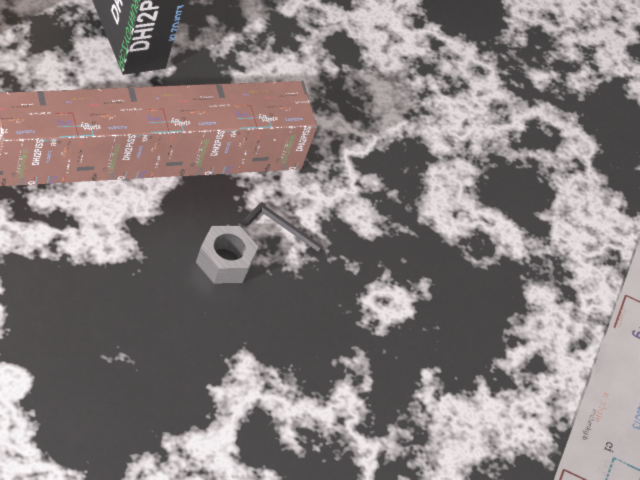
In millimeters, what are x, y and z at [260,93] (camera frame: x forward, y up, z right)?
(1267, 94, -38)

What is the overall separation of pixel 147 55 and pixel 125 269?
16.3 centimetres

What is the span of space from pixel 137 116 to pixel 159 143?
22 mm

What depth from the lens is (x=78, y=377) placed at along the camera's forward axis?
1.167m

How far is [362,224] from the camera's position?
128.6 centimetres

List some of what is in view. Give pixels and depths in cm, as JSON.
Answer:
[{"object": "hex key", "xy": [282, 223], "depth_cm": 126.6}]

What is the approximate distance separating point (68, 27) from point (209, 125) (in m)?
0.148

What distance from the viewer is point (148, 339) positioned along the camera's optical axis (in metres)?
1.194

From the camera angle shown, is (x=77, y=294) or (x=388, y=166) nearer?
(x=77, y=294)

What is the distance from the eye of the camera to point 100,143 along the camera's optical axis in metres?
1.222

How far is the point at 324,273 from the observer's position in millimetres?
1255

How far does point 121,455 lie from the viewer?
1.143 m

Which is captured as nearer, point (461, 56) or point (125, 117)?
point (125, 117)

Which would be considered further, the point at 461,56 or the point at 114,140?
the point at 461,56

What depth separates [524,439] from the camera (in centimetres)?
121.8

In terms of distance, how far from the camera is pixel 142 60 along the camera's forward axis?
130.5 cm

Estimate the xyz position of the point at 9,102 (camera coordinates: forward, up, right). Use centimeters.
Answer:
(121.3, 8.5, -19.2)

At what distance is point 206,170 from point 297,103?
7.3 cm
